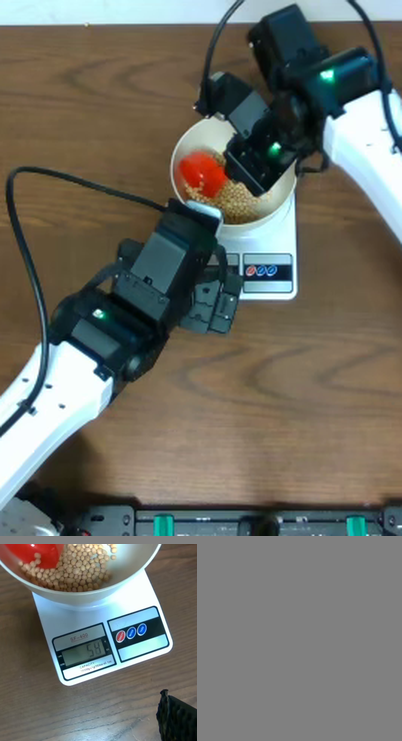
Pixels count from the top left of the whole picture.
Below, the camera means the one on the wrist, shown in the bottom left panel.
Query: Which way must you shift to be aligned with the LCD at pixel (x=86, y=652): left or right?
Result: right
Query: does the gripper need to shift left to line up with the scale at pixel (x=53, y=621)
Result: Yes
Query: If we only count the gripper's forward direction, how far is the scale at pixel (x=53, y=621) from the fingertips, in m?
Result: 0.14
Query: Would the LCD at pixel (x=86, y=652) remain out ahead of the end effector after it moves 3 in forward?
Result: Yes
